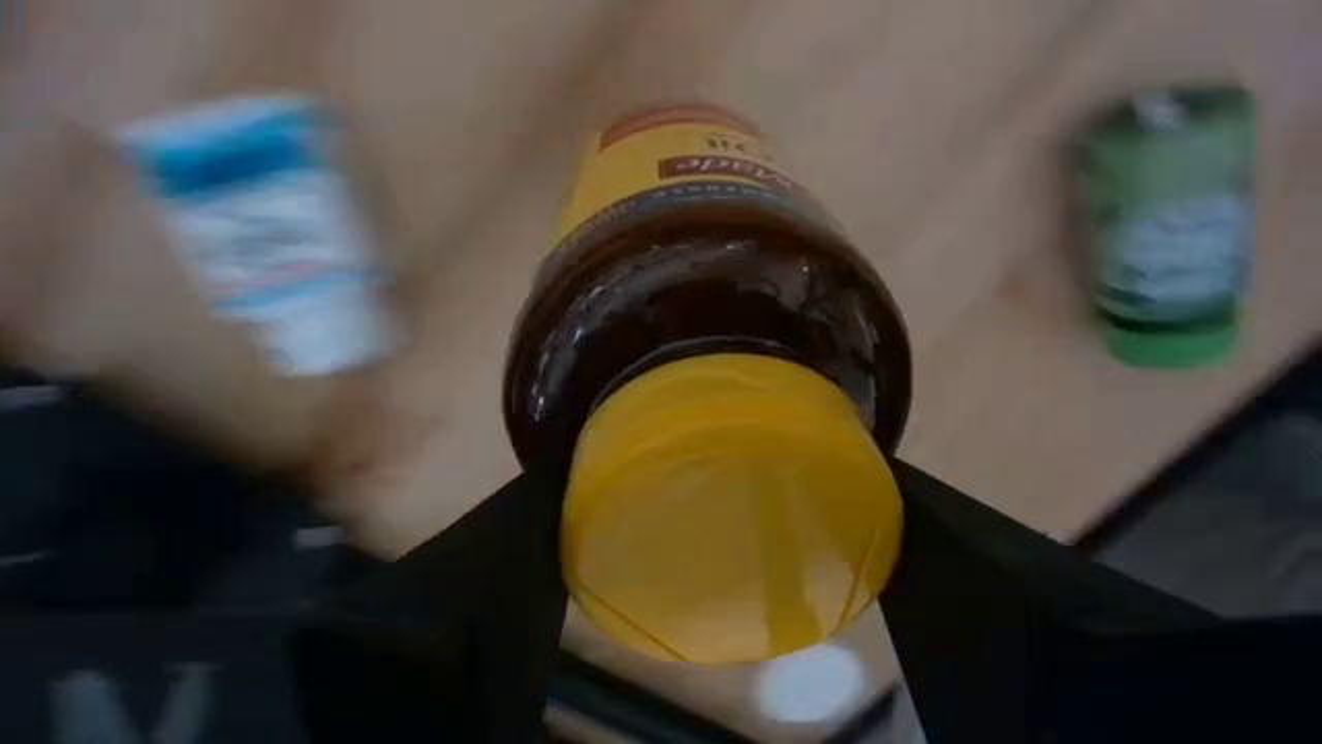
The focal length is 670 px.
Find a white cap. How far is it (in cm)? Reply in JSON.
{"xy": [327, 333], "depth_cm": 21.7}
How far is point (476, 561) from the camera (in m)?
0.069
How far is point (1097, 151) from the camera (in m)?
0.230
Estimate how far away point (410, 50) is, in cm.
21.9
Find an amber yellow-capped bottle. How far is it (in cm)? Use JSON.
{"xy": [709, 364], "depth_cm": 9.1}
